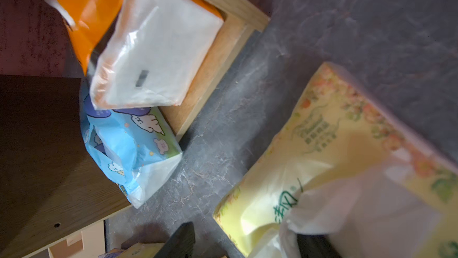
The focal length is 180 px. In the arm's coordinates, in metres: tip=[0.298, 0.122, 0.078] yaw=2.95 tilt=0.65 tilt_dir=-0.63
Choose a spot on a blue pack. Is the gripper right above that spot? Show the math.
Blue pack: at (128, 128)
Spot straight below the gripper: (258, 218)
Gap right in the image ≈ -0.132 m
Gap up in the image ≈ 0.039 m
Image right, in the arm's axes = (cos(yaw), sin(yaw)) = (cos(2.95), sin(2.95)) = (-0.982, 0.190)
Image up, in the arm's axes = (-sin(yaw), cos(yaw)) = (-0.190, -0.982)
Move = gap right × image right + gap up × image up = -0.132 × (-0.982, 0.190) + 0.039 × (-0.190, -0.982) = (0.122, -0.063) m
Target = tip + move = (0.298, 0.122) + (0.122, -0.063) = (0.420, 0.059) m
Distance to move = √(0.122² + (-0.063)²) = 0.137 m
Lined up (within 0.02 m)? 0.137 ≥ 0.02, so no
